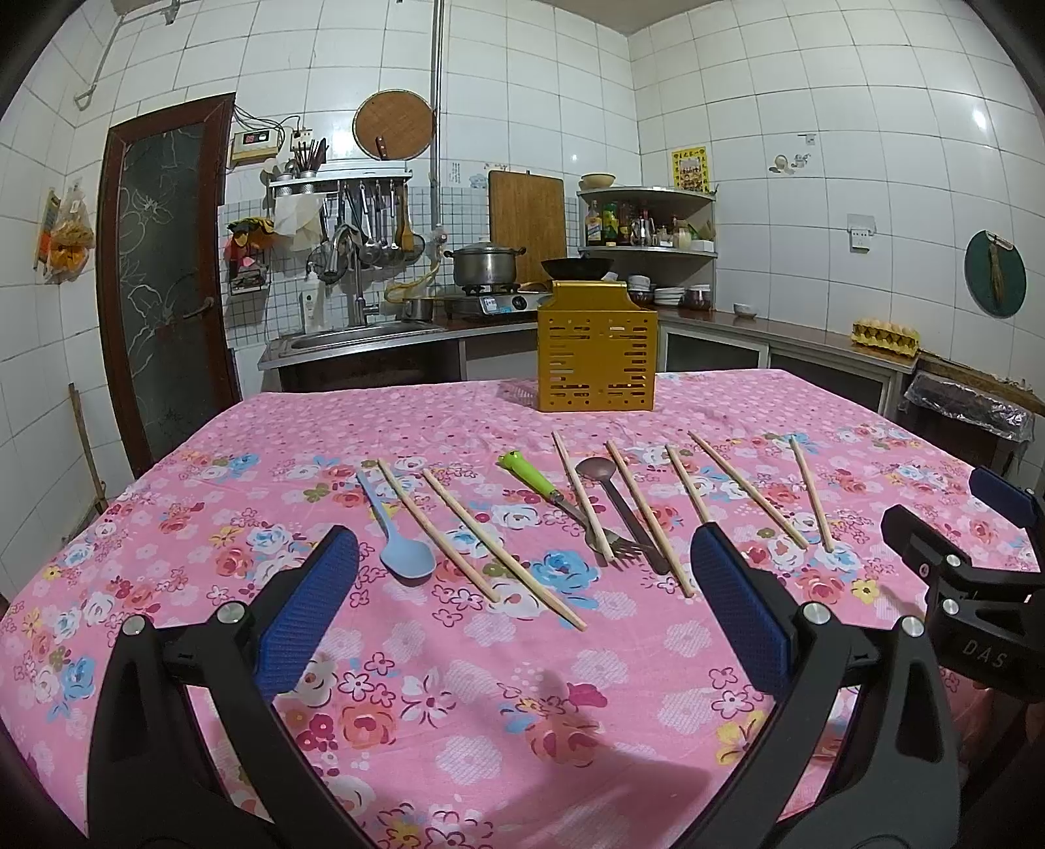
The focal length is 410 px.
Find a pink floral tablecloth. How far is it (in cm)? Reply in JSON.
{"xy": [458, 719], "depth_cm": 13.7}
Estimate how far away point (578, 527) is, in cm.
28.0
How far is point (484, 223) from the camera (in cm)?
172.3
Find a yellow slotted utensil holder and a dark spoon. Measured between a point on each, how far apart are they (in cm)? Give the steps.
Yellow slotted utensil holder: pixel (596, 356), depth ≈ 49.3 cm
Dark spoon: pixel (618, 500), depth ≈ 30.8 cm
Offset across the image ≈ 14.1 cm
Depth offset = 49.3 - 30.8 = 18.5 cm
Total distance = sqrt(offset across the image^2 + depth offset^2) = sqrt(14.1^2 + 18.5^2) = 23.3 cm
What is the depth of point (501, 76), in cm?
150.2
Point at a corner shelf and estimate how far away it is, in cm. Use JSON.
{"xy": [647, 226], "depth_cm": 180.9}
